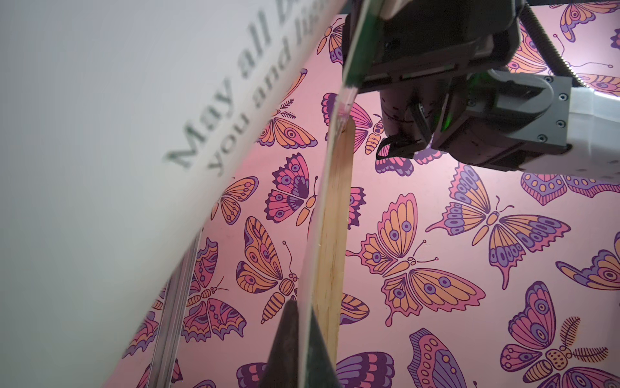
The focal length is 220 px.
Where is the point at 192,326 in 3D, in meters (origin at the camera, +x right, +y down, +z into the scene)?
(-0.250, 0.296, 0.506)

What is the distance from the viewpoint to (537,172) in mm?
195

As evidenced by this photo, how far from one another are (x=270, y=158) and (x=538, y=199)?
58.1 cm

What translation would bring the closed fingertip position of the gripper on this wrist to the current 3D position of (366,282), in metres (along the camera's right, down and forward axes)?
(0.142, 0.133, 0.368)

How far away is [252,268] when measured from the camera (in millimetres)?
508

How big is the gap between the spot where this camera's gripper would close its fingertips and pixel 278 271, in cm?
42.3

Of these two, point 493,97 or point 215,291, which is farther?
point 215,291

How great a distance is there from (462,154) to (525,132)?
5.0 centimetres

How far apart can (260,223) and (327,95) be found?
34.9 cm

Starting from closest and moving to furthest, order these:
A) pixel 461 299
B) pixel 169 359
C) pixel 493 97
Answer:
1. pixel 493 97
2. pixel 461 299
3. pixel 169 359

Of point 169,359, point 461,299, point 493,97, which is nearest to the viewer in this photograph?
point 493,97

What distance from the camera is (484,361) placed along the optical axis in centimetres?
40.5

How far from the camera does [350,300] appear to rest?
462mm

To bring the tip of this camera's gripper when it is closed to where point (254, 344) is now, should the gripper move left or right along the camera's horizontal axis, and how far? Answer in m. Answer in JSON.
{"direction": "left", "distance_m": 0.100}

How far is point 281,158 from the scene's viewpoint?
1.808ft

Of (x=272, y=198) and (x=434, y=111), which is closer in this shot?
(x=434, y=111)

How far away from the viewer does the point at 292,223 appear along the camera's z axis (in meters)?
0.51

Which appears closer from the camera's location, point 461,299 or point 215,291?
point 461,299

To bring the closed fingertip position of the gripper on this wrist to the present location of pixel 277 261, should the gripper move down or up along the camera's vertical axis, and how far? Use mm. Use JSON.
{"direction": "down", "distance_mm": 104}

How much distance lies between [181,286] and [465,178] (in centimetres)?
68.3

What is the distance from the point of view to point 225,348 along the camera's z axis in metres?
0.48

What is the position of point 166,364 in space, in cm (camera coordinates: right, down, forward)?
(-29.7, 36.2, 48.2)

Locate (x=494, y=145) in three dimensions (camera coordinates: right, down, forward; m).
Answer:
(0.165, -0.035, 0.184)

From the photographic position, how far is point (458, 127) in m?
0.20

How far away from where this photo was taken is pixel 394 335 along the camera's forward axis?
1.429 ft

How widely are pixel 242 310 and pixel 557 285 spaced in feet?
2.06

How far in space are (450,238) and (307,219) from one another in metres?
0.31
